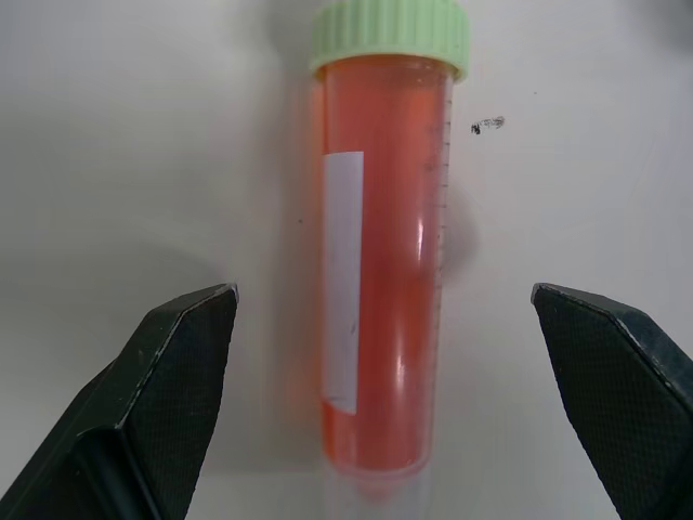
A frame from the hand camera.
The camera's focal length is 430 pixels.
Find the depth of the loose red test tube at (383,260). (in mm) 91 mm
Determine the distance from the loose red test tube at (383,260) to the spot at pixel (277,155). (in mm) 39 mm
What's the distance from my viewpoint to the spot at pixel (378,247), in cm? 9.1 cm
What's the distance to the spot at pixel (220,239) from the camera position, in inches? 4.2 in
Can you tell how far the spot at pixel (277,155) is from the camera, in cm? 10.5 cm
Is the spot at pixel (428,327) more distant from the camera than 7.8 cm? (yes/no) yes
